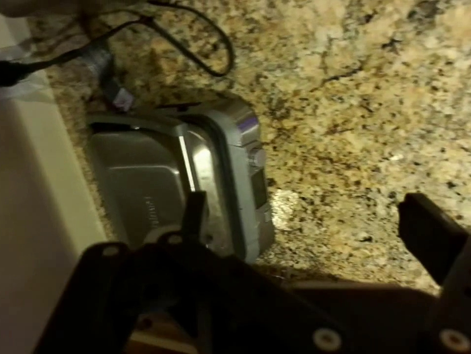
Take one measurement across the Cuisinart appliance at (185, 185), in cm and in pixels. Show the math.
True size ≈ 26.9 cm
Edges: (103, 195), (264, 177)
Apparent size = √((264 - 103)² + (195 - 177)²) = 162 px
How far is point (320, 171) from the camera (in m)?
0.601
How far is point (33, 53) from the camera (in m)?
0.581
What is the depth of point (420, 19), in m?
0.457
